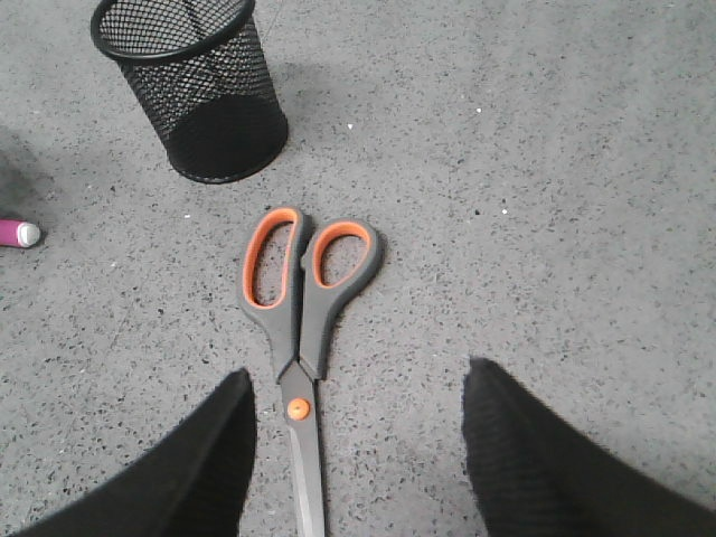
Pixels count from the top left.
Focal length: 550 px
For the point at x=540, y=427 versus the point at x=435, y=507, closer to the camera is the point at x=540, y=427.
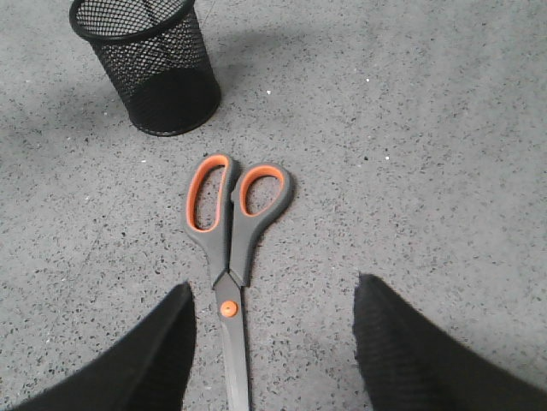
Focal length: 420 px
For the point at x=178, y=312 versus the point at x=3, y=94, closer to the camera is the point at x=178, y=312.
